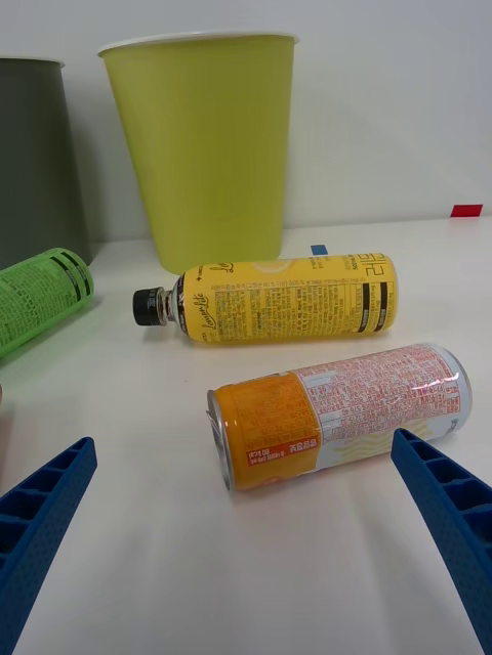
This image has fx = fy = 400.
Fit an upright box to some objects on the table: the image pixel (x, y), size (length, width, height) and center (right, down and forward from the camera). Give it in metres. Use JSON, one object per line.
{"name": "orange and white can", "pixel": [278, 427], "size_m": [0.131, 0.036, 0.055], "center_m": [0.049, 0.052, 0.211]}

